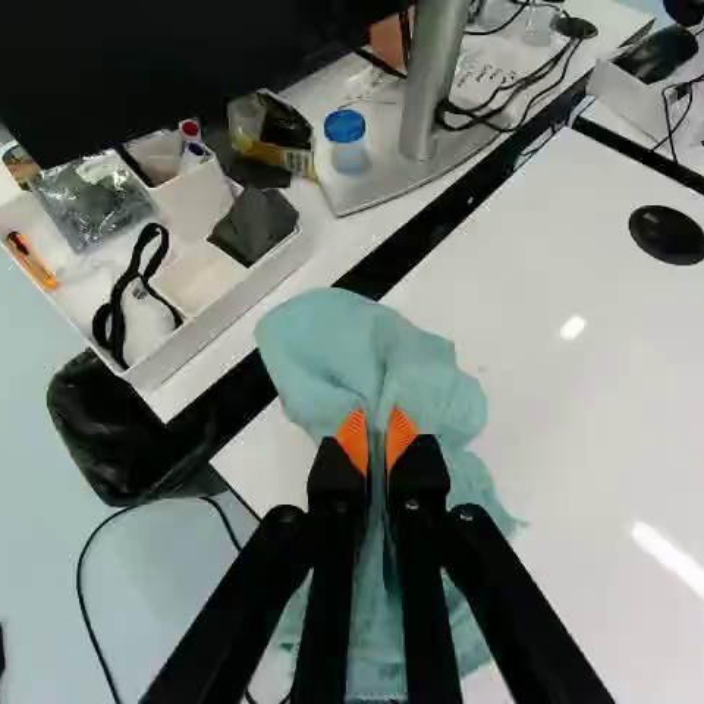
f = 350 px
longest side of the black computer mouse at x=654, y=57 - 9.6 centimeters
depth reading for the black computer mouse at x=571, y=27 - 65.1 centimeters
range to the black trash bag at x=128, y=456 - 68.5 centimeters
